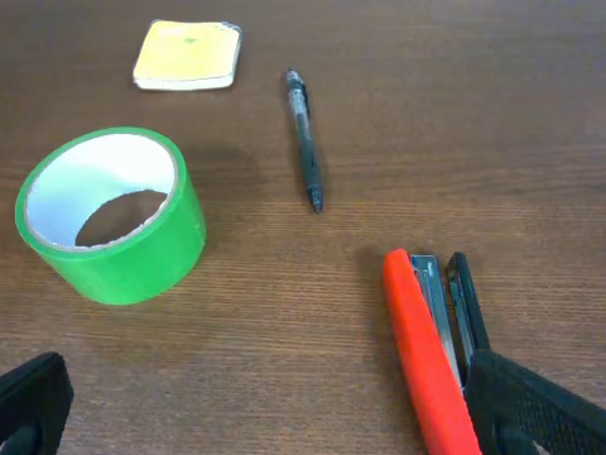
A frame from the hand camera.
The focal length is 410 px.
Compute the distance from the fingertips to the green tape roll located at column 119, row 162. Tell me briefly.
Answer: About 192 millimetres.
With depth held fixed, what translation aligns the gripper with the yellow spiral notepad? Tell me briefly.
Answer: I'd say 71 millimetres to the left and 55 millimetres up.
Sideways adjustment for the dark pen located at column 296, row 89? Tell me briefly.
Answer: Around 17 millimetres to the right.
